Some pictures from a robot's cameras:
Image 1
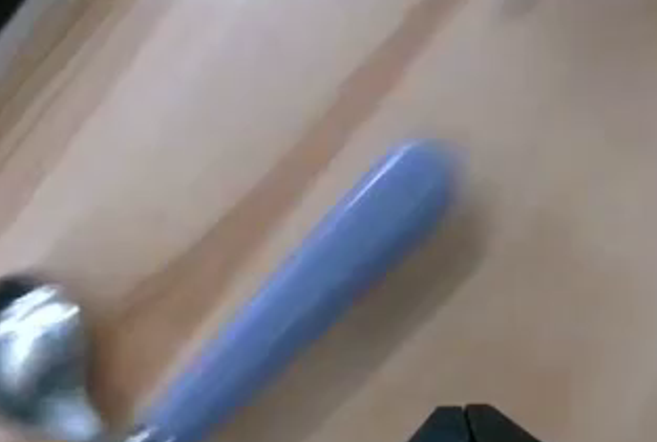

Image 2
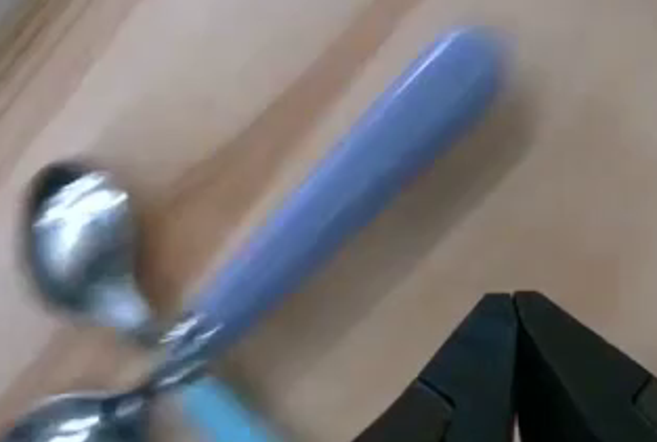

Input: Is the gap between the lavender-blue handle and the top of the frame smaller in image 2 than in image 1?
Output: Yes.
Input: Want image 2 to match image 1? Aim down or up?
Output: Up.
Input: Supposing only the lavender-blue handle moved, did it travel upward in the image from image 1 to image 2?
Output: Yes.
